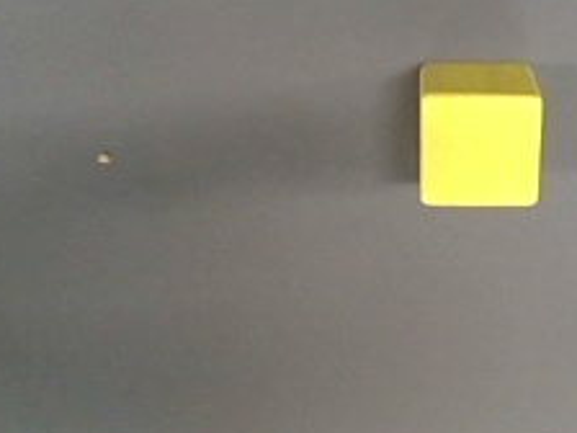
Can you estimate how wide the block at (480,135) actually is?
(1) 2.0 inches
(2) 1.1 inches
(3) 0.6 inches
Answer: 1
